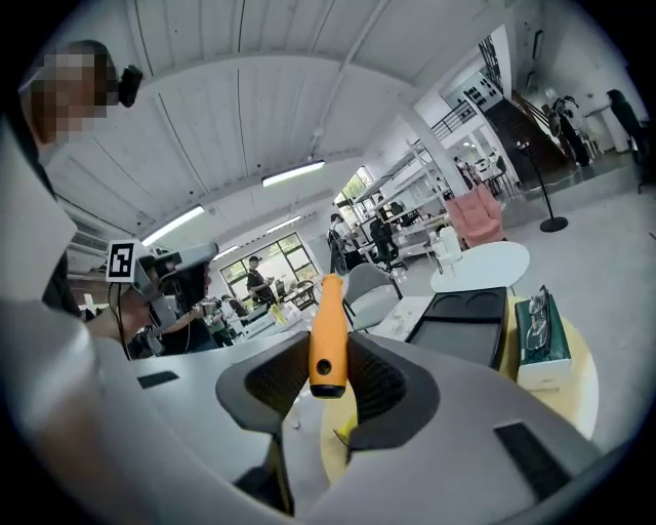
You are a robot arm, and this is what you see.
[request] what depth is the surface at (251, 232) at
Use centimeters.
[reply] It's about 421.4 centimeters away.
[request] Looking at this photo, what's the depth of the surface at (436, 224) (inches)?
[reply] Roughly 87.8 inches.
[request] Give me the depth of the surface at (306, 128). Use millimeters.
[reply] Maybe 2005 millimeters.
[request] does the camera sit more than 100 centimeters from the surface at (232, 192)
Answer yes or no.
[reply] Yes.
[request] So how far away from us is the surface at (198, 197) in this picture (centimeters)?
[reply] It's roughly 206.0 centimeters from the lens.
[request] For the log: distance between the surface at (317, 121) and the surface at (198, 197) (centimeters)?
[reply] My estimate is 228.2 centimeters.
